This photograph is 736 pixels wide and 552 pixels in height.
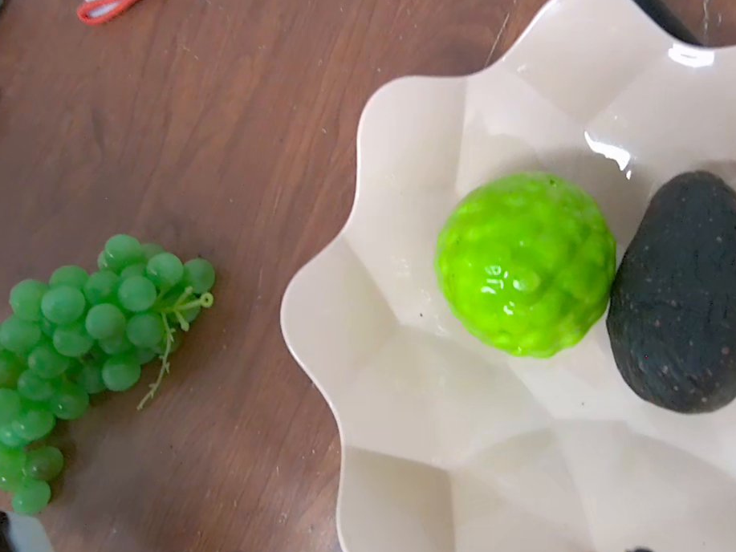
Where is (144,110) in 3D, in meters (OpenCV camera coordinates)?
(-0.147, -0.105, 0.389)

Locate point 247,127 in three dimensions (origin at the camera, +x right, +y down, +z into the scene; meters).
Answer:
(-0.073, -0.088, 0.354)

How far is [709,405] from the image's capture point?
188 mm

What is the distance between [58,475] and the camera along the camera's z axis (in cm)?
35.9

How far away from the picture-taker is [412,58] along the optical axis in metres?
0.32

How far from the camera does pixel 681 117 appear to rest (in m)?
0.22

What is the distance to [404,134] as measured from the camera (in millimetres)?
247

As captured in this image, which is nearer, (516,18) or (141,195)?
(516,18)

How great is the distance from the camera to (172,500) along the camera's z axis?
1.069 feet

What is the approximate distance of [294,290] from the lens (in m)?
0.24

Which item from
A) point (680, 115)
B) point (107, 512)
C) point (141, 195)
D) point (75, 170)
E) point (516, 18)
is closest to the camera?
point (680, 115)

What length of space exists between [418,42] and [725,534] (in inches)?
11.02

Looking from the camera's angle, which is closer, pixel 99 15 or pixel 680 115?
pixel 680 115

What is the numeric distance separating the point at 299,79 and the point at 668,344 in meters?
0.26

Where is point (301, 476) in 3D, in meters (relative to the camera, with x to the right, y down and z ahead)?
(-0.033, 0.101, 0.299)

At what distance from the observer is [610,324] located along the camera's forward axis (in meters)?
0.21

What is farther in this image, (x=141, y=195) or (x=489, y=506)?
(x=141, y=195)

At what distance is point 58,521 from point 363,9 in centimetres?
34.5

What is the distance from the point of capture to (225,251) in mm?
343

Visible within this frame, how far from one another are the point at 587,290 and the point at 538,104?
0.09m

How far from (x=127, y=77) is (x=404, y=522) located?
33.7 cm

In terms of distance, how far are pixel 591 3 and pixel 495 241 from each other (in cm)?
10.6

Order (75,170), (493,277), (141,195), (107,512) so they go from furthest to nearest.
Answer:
(75,170) > (141,195) > (107,512) > (493,277)
